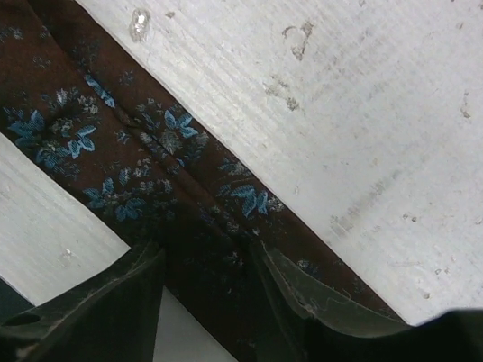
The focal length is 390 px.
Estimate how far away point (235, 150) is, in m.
0.152
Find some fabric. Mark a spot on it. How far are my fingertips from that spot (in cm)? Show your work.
Where the fingertips would meet: at (204, 247), depth ≈ 14.9 cm
Fabric: at (6, 40), depth ≈ 13.9 cm
Forward = object depth - fingertip depth = 13.9 - 14.9 = -1.0 cm
Right of the fingertips ≈ -7.1 cm
Down from the fingertips ≈ -7.5 cm
Distance = sqrt(forward^2 + right^2 + down^2) = sqrt((-1.0)^2 + (-7.1)^2 + (-7.5)^2) = 10.4 cm
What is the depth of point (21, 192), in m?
0.150
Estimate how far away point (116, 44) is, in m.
0.144
